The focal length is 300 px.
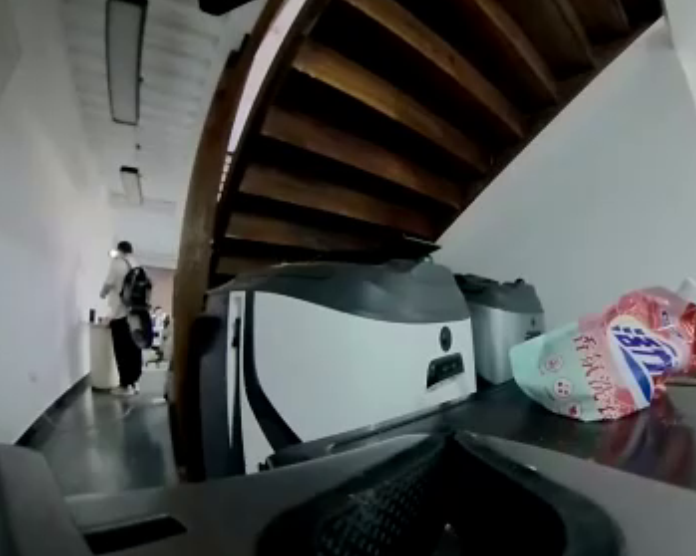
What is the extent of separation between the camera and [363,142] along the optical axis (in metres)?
1.430

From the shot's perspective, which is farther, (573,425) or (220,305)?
(220,305)

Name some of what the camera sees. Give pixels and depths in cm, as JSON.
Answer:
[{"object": "colourful detergent bag", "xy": [611, 355], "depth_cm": 26.1}, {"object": "white appliance", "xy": [334, 361], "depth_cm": 51.5}]

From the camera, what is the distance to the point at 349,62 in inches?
43.68

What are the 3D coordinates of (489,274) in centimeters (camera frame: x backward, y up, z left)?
(-168.5, 2.5, -84.5)

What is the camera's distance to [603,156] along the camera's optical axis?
1105mm

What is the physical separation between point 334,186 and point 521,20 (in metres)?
1.251

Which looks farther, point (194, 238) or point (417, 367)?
point (194, 238)

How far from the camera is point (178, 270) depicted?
5.077ft

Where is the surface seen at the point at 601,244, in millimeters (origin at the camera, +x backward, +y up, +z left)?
(-1129, 175, -1220)

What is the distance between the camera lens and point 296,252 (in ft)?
6.278

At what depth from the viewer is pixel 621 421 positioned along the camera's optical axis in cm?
23.9

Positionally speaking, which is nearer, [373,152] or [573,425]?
[573,425]

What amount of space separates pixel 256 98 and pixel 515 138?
4.398ft

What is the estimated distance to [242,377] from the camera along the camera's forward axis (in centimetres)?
64.8

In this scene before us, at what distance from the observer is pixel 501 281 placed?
160.9 centimetres

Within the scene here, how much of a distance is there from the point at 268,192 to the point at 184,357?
90.2cm

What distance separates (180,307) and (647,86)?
2636 mm
